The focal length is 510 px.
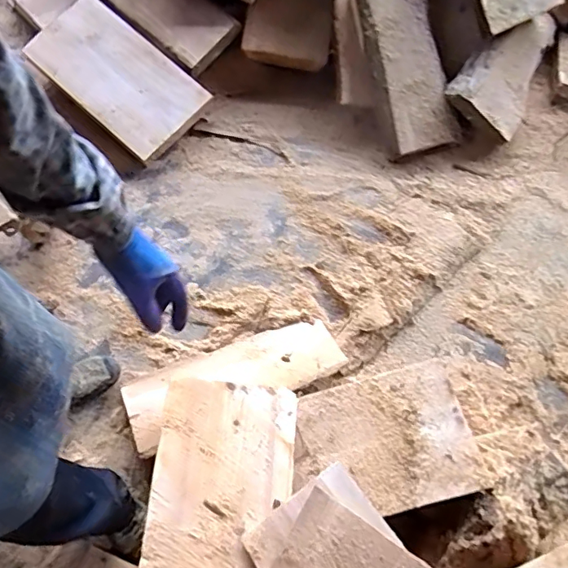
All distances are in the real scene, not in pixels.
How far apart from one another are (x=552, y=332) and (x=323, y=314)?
0.582 meters

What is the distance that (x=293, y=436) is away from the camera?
1087 mm

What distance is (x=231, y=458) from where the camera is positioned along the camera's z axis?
103.7 cm

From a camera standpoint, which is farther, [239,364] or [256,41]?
[256,41]

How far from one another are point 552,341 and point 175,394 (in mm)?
945

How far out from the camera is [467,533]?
104.8cm

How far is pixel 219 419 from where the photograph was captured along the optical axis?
41.95 inches

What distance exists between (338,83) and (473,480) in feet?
3.667

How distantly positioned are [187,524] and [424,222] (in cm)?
96.6

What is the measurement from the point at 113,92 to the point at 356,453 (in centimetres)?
119.1

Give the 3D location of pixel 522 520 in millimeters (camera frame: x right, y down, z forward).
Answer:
(468, 465, 1028)

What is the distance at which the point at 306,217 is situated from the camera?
4.778ft

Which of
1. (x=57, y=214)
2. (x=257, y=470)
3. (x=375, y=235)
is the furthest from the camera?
(x=375, y=235)

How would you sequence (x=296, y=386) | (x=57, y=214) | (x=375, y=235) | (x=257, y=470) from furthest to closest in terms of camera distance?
(x=375, y=235)
(x=296, y=386)
(x=257, y=470)
(x=57, y=214)

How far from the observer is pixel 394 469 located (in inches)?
42.53

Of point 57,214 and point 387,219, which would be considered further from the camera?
point 387,219

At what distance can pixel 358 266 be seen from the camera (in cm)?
139.4

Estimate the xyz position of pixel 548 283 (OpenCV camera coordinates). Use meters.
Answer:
(0.698, -0.002, 1.381)

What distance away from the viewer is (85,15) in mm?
1524

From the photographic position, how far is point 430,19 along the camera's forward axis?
1.479m

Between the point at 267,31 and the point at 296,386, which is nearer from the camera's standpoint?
the point at 296,386

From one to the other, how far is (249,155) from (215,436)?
2.754 ft

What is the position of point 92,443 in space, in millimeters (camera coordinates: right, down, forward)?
(-455, 379, 1203)
